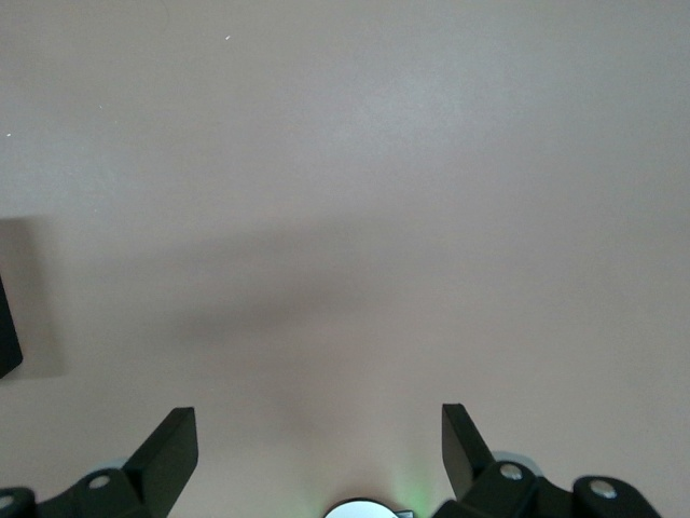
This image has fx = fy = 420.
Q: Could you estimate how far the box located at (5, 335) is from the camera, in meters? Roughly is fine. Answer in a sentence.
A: The box located at (5, 335) is at a depth of 0.62 m.
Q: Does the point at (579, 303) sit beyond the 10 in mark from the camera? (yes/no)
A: yes
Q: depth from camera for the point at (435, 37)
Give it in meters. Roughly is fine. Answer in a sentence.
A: The camera sees the point at (435, 37) at a depth of 0.54 m.
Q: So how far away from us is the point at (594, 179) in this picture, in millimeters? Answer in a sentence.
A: From the lens, the point at (594, 179) is about 574 mm away.
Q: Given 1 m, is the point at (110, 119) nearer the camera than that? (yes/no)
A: yes
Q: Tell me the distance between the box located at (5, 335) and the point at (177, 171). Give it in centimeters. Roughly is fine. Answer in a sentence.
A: The estimated distance from the point at (177, 171) to the box located at (5, 335) is 36 cm.
